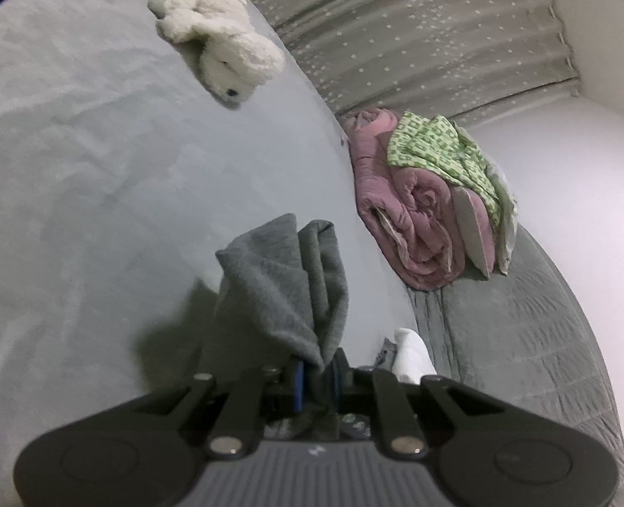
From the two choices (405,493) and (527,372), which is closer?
(405,493)

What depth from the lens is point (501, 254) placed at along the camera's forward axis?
1047 millimetres

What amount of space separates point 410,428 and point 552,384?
1.024 meters

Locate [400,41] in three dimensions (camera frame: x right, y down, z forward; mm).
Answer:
(608, -1514, 1759)

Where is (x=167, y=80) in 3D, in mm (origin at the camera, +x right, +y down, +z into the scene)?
(-177, -218, 311)

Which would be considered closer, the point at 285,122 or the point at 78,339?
the point at 78,339

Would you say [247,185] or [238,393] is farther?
[247,185]

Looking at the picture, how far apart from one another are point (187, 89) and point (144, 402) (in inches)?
15.62

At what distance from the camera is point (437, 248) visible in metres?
1.025

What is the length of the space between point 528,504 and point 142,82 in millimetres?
401

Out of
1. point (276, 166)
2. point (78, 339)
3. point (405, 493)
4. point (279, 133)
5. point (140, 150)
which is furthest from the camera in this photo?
point (279, 133)

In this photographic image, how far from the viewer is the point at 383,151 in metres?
1.110

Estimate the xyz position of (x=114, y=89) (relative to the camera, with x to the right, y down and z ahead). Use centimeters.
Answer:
(-19.0, -16.4, 22.5)

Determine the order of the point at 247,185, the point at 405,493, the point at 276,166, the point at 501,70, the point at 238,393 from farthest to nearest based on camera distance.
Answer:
the point at 501,70, the point at 276,166, the point at 247,185, the point at 238,393, the point at 405,493

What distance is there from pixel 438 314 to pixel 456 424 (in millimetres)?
1096

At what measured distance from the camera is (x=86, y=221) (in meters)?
0.170

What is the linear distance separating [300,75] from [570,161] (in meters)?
1.676

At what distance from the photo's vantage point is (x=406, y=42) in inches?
69.04

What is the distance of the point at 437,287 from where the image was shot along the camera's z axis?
113.4 centimetres

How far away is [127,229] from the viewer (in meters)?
0.202

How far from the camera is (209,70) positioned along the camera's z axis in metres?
0.382

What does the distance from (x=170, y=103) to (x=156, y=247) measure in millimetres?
192

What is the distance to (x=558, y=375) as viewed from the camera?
699 mm
